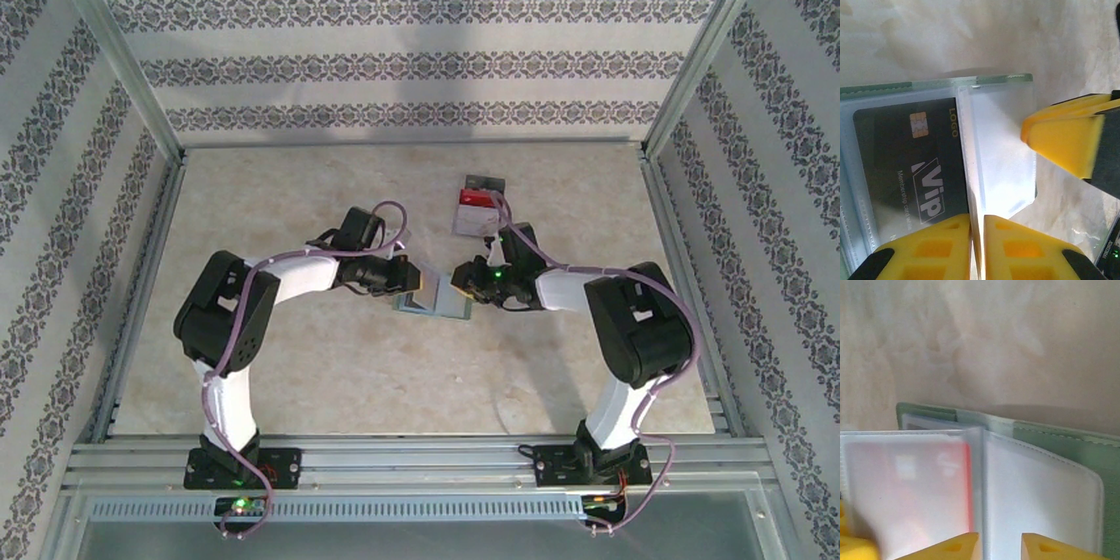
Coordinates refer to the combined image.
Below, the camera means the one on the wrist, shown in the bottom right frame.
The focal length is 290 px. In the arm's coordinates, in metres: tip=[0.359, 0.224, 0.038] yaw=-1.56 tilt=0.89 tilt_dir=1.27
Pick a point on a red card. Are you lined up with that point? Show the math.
Red card: pixel (911, 486)
Spot straight below the gripper: (1045, 525)
Offset right in the image ≈ -0.050 m
Offset up in the image ≈ 0.008 m
Image right, in the arm's axes = (cos(yaw), sin(yaw)) = (cos(-1.56), sin(-1.56)) = (0.011, -1.000)
Image up, in the arm's axes = (-sin(yaw), cos(yaw)) = (1.000, 0.011)
Move = offset right × image right + offset up × image up = -0.050 × (0.011, -1.000) + 0.008 × (1.000, 0.011) = (0.007, 0.050) m
New position = tip + move = (0.359, 0.224) + (0.007, 0.050) = (0.366, 0.274) m
Length of the move = √(0.007² + 0.050²) = 0.050 m
Lined up (within 0.02 m)? 0.050 ≥ 0.02, so no
